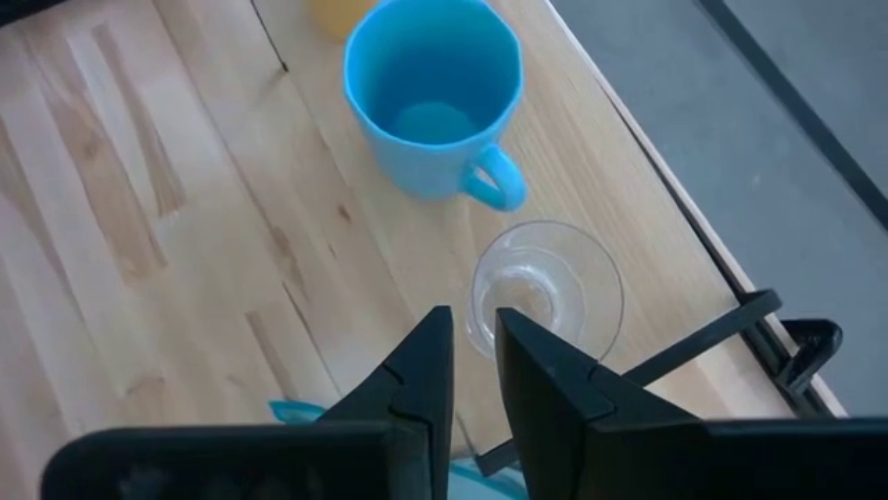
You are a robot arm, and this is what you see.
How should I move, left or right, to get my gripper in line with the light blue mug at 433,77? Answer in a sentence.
Measured against the claw, the light blue mug at 433,77 lies left.

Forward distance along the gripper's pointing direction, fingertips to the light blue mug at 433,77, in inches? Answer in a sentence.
Counting only the direction the gripper points, the light blue mug at 433,77 is ahead of the jaw tips by 8.3 inches.

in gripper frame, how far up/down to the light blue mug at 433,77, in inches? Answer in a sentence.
The up/down offset of the light blue mug at 433,77 from the tool axis, in the gripper frame, is 2.3 inches up.

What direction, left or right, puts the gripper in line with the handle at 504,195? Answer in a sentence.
Relative to the gripper, the handle at 504,195 is on the right.

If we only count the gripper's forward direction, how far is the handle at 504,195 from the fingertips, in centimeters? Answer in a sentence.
For the fingertips to be even with the handle at 504,195, the arm must advance 13.1 centimeters.

